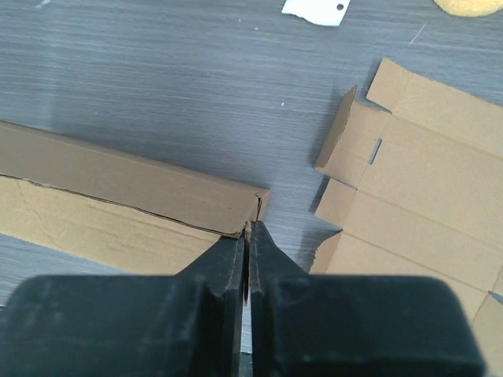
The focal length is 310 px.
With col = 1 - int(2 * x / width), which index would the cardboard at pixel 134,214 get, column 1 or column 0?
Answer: Column 1.
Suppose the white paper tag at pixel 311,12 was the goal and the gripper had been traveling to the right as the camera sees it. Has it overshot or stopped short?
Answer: Stopped short.
